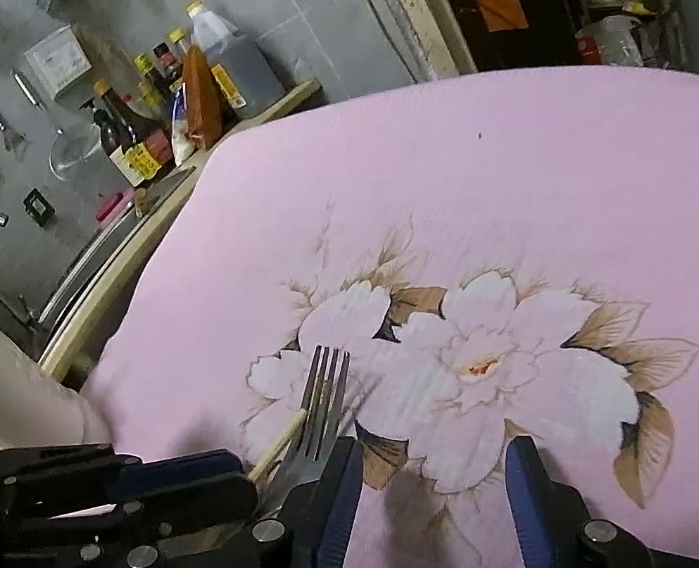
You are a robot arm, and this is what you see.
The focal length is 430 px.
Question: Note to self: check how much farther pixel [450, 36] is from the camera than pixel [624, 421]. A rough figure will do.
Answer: 18in

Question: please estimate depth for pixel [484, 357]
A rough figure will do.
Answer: 6in

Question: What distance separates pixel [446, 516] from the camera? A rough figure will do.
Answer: 4in

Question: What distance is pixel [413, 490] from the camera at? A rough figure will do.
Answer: 5in

